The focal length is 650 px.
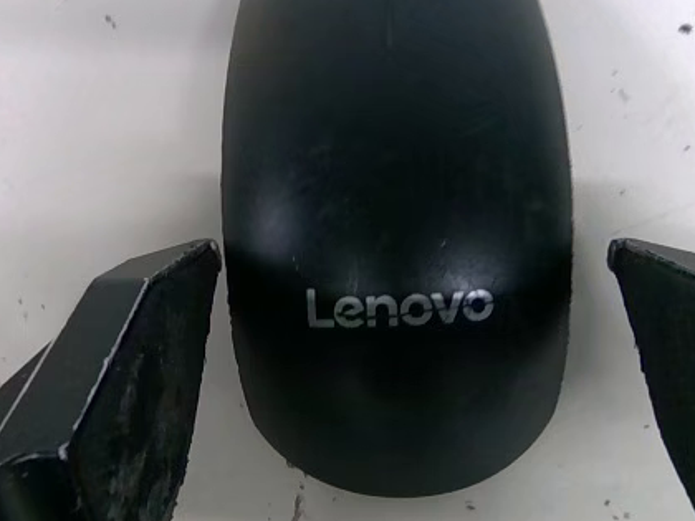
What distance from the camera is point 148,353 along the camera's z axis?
7.3 cm

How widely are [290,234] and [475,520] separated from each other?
5.7 cm

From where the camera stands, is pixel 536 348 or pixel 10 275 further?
pixel 10 275

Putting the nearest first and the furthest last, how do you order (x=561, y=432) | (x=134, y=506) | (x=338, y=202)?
(x=134, y=506)
(x=338, y=202)
(x=561, y=432)

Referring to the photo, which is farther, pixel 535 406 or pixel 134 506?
pixel 535 406

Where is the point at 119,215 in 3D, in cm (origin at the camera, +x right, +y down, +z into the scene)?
(-4.1, -0.8, 11.6)

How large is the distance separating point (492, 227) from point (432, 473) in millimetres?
37

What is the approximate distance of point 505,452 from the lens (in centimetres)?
9.7

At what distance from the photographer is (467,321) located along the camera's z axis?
0.088 metres

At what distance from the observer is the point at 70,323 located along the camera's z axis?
0.223ft

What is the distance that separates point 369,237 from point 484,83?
3.1cm

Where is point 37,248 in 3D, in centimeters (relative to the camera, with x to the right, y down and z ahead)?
(-5.6, -0.2, 11.6)

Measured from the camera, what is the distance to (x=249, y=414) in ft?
0.342

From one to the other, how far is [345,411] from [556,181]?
0.046 meters

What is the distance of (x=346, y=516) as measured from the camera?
0.108 meters

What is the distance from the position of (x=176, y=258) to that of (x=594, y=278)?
7.1 centimetres

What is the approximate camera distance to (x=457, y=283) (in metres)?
0.087

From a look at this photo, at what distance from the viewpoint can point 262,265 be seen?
0.092 m

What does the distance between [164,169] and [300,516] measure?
0.210 feet

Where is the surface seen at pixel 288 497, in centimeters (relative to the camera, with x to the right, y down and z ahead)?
(-1.0, 3.9, 10.9)

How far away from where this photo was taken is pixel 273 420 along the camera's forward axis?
98 millimetres

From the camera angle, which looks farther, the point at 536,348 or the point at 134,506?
the point at 536,348

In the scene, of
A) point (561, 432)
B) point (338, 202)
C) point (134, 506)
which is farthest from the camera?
point (561, 432)
